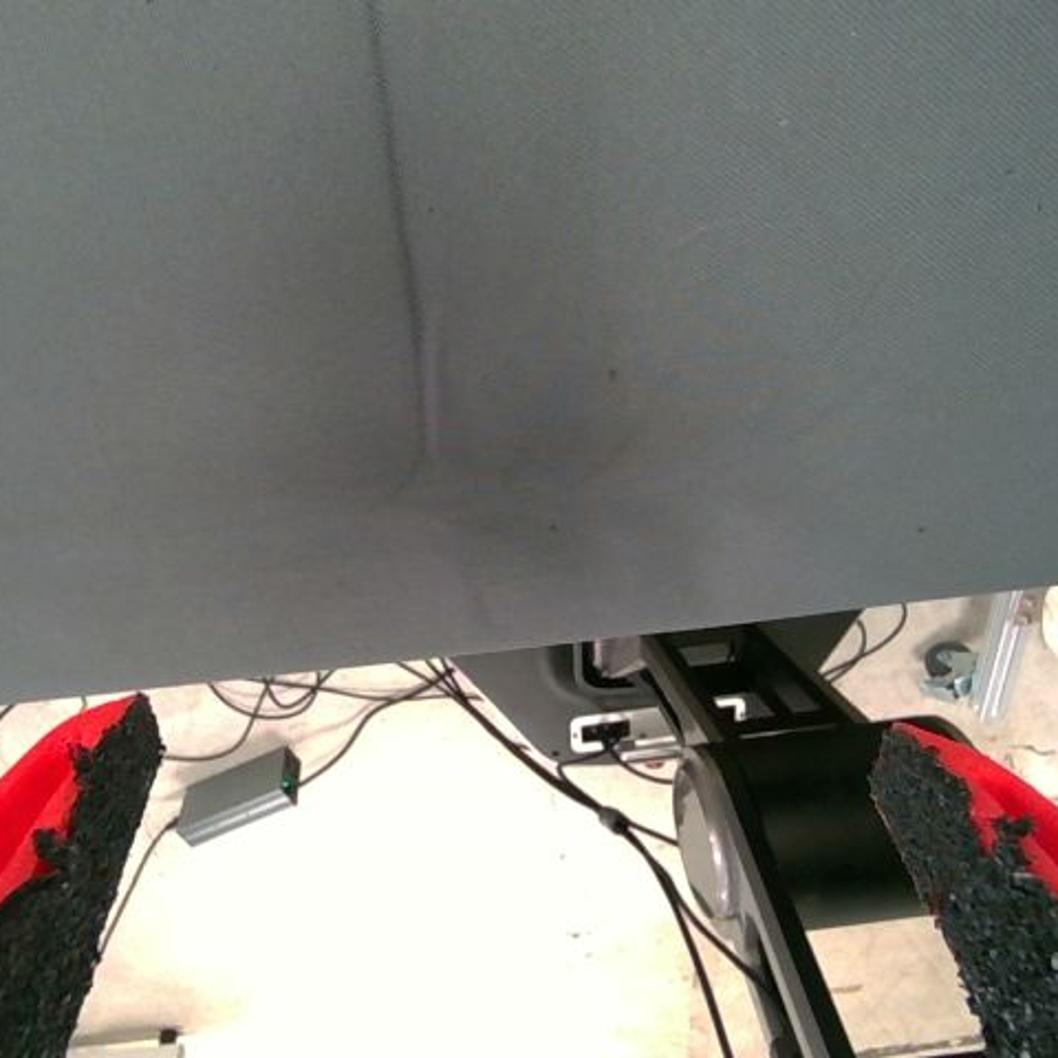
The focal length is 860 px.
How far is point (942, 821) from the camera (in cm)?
8.6
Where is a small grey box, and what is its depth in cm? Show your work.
Location: (256, 787)
Edge pixels: (180, 820), (298, 771)
Size in pixels = sqrt((298 - 180)^2 + (820 - 771)^2) = 128 px
Physical size ≈ 21.9 cm
Distance = focal length * physical size / size in pixels = 860 * 21.9 / 128 = 147.1 cm
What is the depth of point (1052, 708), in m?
1.435
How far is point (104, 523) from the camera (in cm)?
22.7
